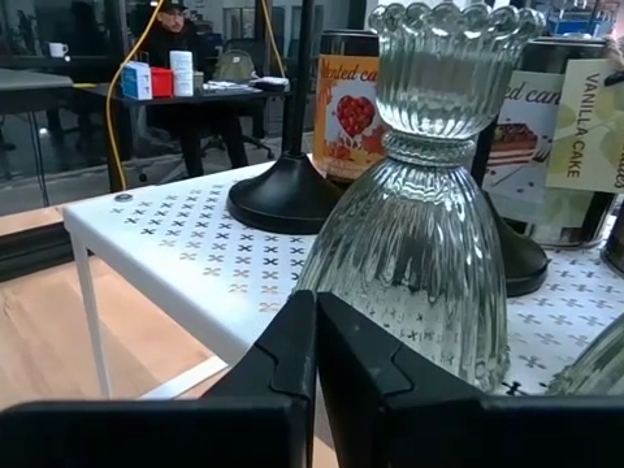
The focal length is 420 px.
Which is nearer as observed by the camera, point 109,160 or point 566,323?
point 566,323

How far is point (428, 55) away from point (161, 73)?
7.437 feet

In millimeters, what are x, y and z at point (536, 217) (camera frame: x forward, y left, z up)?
(194, -99, 7)

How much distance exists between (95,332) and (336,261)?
18.4 centimetres

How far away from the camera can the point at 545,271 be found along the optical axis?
0.564ft

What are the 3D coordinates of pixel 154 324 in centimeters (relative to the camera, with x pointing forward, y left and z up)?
(37.1, 14.4, -8.2)

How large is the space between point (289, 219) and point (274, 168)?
3.4 centimetres

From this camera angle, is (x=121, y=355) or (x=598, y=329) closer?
(x=598, y=329)

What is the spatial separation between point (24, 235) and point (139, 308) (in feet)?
0.65

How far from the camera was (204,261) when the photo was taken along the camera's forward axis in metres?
0.17

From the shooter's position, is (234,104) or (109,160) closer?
(109,160)

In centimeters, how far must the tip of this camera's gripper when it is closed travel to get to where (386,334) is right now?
3.2

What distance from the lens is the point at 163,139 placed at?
11.022 ft

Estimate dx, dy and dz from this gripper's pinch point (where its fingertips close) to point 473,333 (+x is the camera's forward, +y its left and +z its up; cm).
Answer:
(0.5, -4.0, -0.8)

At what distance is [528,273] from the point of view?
0.17 m

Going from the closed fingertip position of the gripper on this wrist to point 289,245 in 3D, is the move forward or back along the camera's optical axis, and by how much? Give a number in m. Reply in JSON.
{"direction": "forward", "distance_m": 0.081}

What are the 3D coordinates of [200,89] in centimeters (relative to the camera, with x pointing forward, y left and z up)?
(239.7, 64.9, 84.2)

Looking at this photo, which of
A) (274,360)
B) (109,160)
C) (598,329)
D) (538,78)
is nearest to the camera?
(274,360)

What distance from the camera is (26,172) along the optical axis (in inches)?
123.72

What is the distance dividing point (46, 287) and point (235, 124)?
2709mm

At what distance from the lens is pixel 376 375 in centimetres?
6.4

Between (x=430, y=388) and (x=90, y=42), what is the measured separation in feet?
10.75

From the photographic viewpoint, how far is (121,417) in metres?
0.03

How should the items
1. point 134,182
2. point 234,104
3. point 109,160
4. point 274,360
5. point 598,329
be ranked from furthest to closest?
point 134,182, point 234,104, point 109,160, point 598,329, point 274,360

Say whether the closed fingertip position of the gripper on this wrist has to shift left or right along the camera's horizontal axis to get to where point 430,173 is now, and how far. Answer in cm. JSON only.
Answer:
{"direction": "right", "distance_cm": 3.1}

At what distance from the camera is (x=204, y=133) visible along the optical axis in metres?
2.83

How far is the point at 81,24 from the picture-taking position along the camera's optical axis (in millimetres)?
2623
